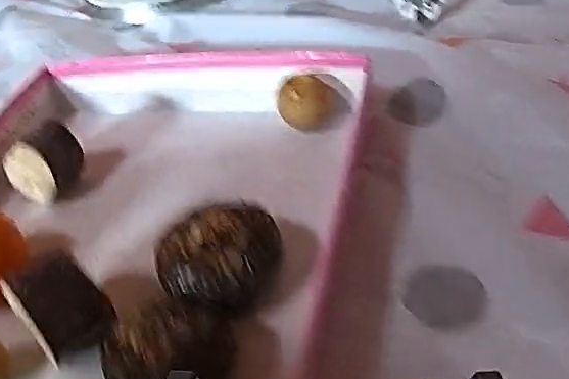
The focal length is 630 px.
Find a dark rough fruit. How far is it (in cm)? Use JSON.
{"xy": [224, 252], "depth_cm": 20.8}
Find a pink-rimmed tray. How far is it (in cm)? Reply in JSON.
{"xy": [179, 133], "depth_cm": 30.2}
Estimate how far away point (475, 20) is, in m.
0.37
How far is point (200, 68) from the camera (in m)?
0.30
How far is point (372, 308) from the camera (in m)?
0.21
